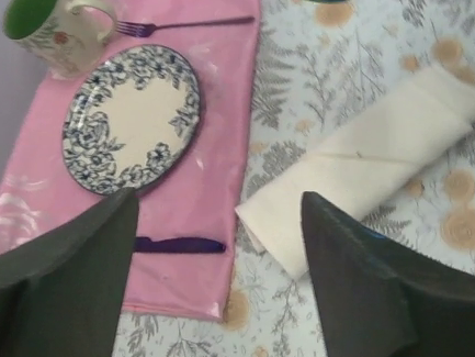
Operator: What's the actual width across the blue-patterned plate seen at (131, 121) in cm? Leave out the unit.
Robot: 21.5
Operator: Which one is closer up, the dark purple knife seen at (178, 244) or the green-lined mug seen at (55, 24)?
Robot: dark purple knife
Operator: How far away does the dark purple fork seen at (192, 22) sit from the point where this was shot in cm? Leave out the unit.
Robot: 60.6
